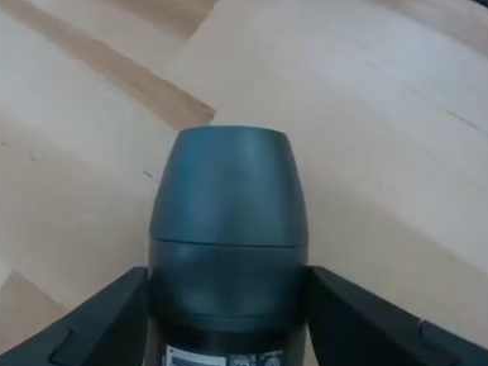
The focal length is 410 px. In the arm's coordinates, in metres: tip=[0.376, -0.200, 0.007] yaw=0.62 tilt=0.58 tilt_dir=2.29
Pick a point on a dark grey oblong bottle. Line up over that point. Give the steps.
Dark grey oblong bottle: pixel (228, 251)
Going straight down, the gripper lands at: (234, 281)
Gap right in the picture: about -0.001 m
Gap up in the picture: about 0.006 m
Picture right, in the arm's axes = (cos(yaw), sin(yaw)) = (cos(0.62), sin(0.62)) = (0.814, 0.581)
Picture up, in the arm's axes = (-sin(yaw), cos(yaw)) = (-0.581, 0.814)
Move = gap right * picture right + gap up * picture up = -0.001 * (0.814, 0.581) + 0.006 * (-0.581, 0.814) = (-0.004, 0.004) m
Target = tip + move = (0.376, -0.200) + (-0.004, 0.004) = (0.372, -0.196) m
Length of the move = sqrt((-0.004)^2 + 0.004^2) = 0.006 m
Lined up to begin with (within 0.02 m)? 0.006 < 0.02, so yes
